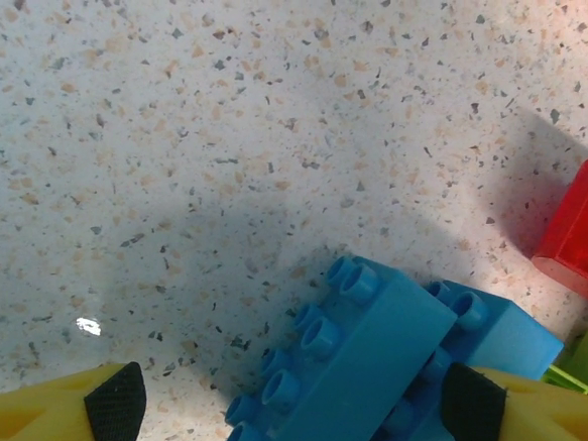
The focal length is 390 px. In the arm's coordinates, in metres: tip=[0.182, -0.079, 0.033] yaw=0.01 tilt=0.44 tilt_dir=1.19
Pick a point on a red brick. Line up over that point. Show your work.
Red brick: pixel (583, 242)
Going straight down, the gripper lands at: (295, 385)
Gap right in the picture ≈ 0.080 m
Gap up in the picture ≈ 0.033 m
Picture right, in the arm's axes = (cos(yaw), sin(yaw)) = (cos(0.01), sin(0.01)) = (1.000, 0.010)
Picture up, in the arm's axes = (-sin(yaw), cos(yaw)) = (-0.010, 1.000)
Move = gap right × picture right + gap up × picture up = 0.080 × (1.000, 0.010) + 0.033 × (-0.010, 1.000) = (0.080, 0.034) m
Target = tip + move = (0.182, -0.079) + (0.080, 0.034) = (0.262, -0.045) m
Distance to move = √(0.080² + 0.034²) = 0.087 m
Already lined up (within 0.02 m)? 0.087 ≥ 0.02, so no
